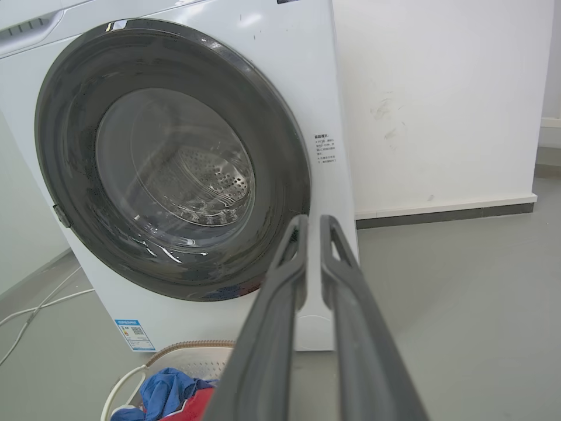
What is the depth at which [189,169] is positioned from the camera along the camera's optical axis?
22.54 inches

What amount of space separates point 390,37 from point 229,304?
2.980 ft

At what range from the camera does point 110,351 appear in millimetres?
867

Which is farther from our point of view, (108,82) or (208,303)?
(208,303)

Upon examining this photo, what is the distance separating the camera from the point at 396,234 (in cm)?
108.8

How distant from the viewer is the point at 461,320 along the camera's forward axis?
0.679 meters

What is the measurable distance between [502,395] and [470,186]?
729mm

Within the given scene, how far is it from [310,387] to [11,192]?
1362 mm

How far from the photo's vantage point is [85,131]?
51.8cm

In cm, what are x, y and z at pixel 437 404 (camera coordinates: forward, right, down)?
(52.6, 30.4, 37.9)

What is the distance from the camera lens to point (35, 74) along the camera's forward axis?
0.498 metres

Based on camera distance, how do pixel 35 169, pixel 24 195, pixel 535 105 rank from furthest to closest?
pixel 24 195
pixel 535 105
pixel 35 169

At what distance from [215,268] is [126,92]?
1.093ft

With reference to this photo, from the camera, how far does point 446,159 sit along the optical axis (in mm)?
986

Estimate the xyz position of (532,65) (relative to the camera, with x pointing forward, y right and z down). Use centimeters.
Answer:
(80.9, 79.2, -45.8)

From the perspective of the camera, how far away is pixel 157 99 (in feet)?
1.606

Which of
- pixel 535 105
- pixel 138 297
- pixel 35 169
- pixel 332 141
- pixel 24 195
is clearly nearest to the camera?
pixel 332 141

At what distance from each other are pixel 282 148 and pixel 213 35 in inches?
7.36

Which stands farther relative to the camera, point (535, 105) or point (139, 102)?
point (535, 105)

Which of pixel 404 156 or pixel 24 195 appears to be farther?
pixel 24 195

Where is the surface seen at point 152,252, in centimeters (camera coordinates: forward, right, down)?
(59.9, -25.4, 8.4)

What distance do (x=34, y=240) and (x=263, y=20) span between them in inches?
55.43

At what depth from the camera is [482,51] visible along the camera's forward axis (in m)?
0.823
